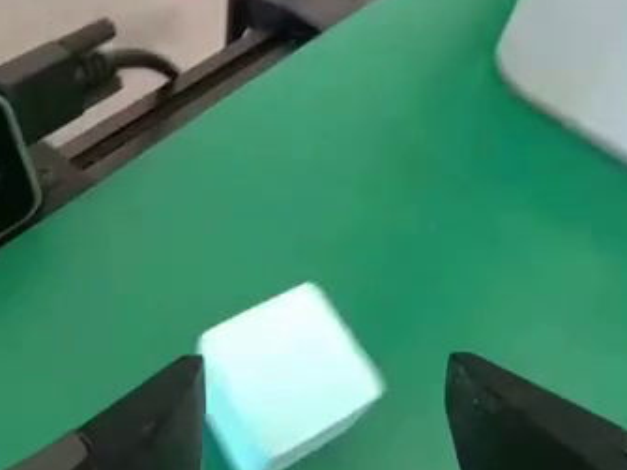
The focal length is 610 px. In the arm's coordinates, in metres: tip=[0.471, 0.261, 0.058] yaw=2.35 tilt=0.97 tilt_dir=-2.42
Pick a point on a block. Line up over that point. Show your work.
Block: pixel (291, 381)
Where the gripper would land: (308, 415)
Error right in the picture ≈ -0.004 m
Error up in the picture ≈ 0.008 m
Picture right, in the arm's axes = (cos(yaw), sin(yaw)) = (cos(2.35), sin(2.35)) = (-0.703, 0.711)
Picture up, in the arm's axes = (-sin(yaw), cos(yaw)) = (-0.711, -0.703)
Move = error right × picture right + error up × picture up = -0.004 × (-0.703, 0.711) + 0.008 × (-0.711, -0.703) = (-0.003, -0.008) m
Goal = tip + move = (0.471, 0.261) + (-0.003, -0.008) = (0.468, 0.253) m
Distance to move = √((-0.003)² + (-0.008)²) = 0.009 m
Lined up to begin with (within 0.02 m)? 0.009 < 0.02, so yes
